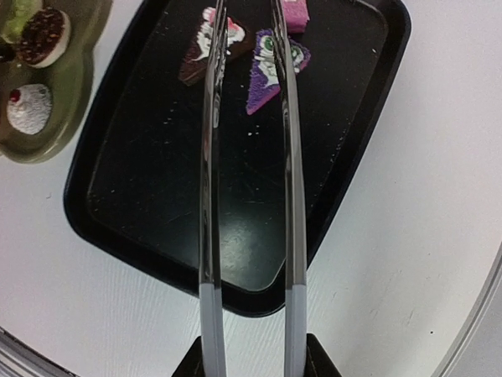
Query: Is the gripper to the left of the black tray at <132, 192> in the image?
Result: no
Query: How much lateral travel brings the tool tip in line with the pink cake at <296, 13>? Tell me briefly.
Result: 35 mm to the right, approximately.
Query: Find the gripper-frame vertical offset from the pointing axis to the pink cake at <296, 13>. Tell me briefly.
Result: A correction of 138 mm up.
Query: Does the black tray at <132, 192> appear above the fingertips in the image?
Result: Yes.
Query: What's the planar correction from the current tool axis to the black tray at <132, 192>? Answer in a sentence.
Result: Move the gripper 119 mm to the left and 20 mm down.
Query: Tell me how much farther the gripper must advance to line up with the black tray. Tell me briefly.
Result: 179 mm in the pointing direction.
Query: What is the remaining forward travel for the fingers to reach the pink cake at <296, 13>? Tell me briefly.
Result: Approximately 191 mm.
